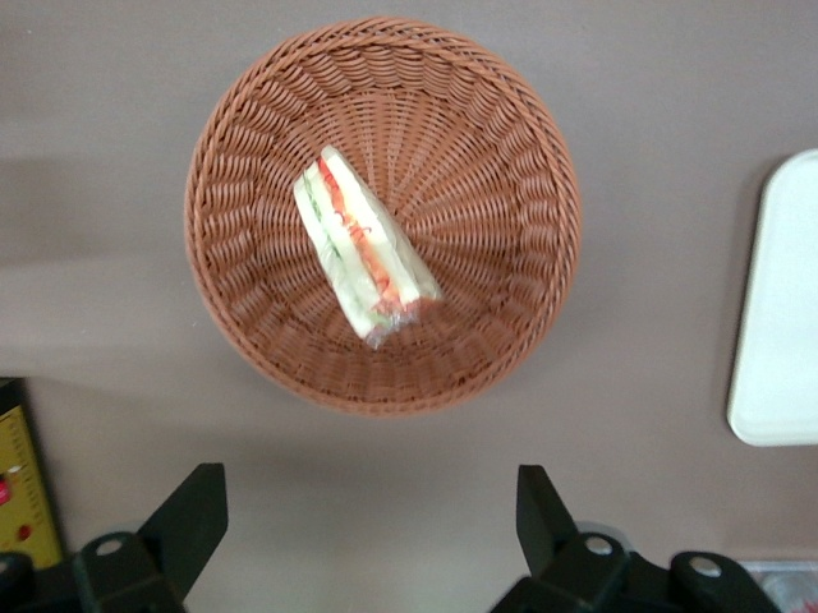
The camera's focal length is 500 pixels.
The planar move that aligns the end effector with the basket at (450, 137) is 2 in to the right and 6 in up.
The forward distance from the fingertips along the approach axis to the basket at (450, 137) is 10 in.
